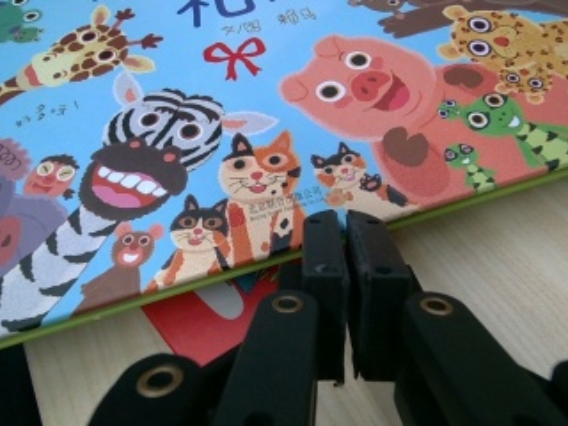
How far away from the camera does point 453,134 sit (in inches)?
4.22

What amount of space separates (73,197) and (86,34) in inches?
3.40

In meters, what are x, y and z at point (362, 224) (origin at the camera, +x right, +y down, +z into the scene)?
(0.018, 0.003, 0.087)

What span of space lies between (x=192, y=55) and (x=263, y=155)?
63 millimetres

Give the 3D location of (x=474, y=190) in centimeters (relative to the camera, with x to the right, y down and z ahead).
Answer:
(4.9, -0.6, 9.7)

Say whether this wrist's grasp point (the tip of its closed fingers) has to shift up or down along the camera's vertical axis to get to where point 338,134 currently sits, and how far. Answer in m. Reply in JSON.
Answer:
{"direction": "up", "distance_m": 0.029}

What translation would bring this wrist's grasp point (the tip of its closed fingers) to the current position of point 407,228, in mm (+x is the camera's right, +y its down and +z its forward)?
(32, -1, 29)

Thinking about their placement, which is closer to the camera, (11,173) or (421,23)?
(11,173)

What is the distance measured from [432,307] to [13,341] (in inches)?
3.70

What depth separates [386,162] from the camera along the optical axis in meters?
0.10

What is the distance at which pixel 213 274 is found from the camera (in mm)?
94

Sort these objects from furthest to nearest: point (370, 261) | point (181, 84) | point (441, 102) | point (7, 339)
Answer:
point (181, 84)
point (441, 102)
point (7, 339)
point (370, 261)

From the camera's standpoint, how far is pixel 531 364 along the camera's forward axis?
0.12 metres

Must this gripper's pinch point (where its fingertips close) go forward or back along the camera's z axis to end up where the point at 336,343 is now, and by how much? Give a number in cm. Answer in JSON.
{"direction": "back", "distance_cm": 4.2}

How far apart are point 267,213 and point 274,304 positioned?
3.8 cm

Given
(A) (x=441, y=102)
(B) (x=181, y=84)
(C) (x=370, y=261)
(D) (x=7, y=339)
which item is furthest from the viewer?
(B) (x=181, y=84)

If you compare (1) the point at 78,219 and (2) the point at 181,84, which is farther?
(2) the point at 181,84

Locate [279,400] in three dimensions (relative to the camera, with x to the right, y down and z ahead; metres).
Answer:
(0.000, 0.022, 0.046)

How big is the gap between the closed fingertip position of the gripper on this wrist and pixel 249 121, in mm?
42

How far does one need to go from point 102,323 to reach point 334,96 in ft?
0.36

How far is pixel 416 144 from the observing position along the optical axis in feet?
0.35

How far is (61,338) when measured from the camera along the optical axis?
135 millimetres

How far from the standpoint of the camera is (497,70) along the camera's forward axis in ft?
0.40

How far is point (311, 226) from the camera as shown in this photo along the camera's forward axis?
0.285 ft

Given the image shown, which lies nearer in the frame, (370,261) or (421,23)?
(370,261)

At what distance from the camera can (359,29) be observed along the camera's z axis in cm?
14.3
